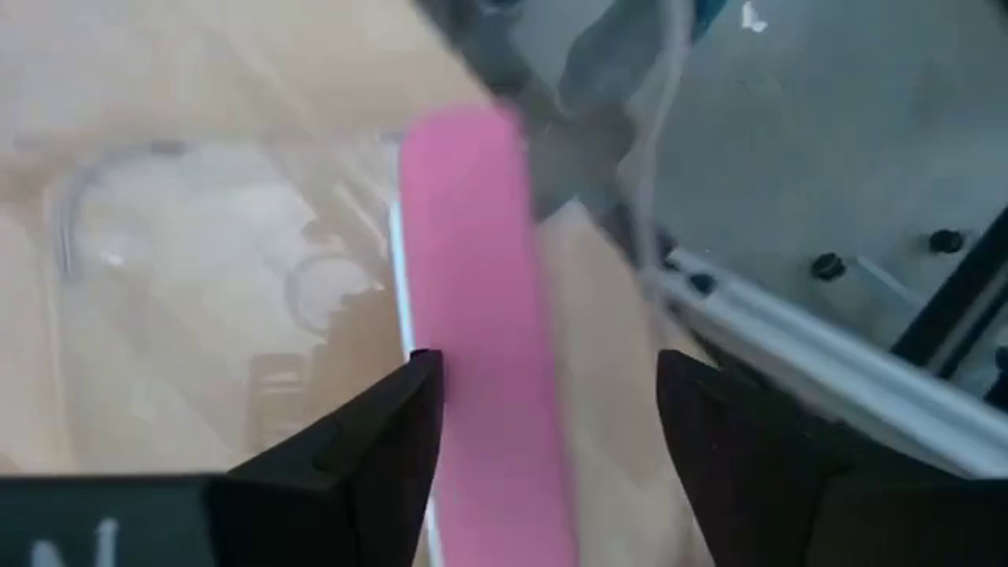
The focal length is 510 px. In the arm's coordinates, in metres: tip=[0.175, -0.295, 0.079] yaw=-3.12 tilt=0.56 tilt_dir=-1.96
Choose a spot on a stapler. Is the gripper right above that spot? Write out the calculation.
Stapler: pixel (479, 329)
Going straight down, the gripper lands at: (541, 376)
Offset right in the image ≈ -0.015 m
Offset up in the image ≈ 0.010 m
Image right, in the arm's axes = (cos(yaw), sin(yaw)) = (cos(-3.12), sin(-3.12)) = (-1.000, -0.022)
Image up, in the arm's axes = (-sin(yaw), cos(yaw)) = (0.022, -1.000)
Move = offset right × image right + offset up × image up = -0.015 × (-1.000, -0.022) + 0.010 × (0.022, -1.000) = (0.015, -0.010) m
Target = tip + move = (0.175, -0.295) + (0.015, -0.010) = (0.190, -0.305) m
Distance to move = √(0.015² + (-0.010)²) = 0.018 m
Lined up (within 0.02 m)? 0.018 < 0.02, so yes
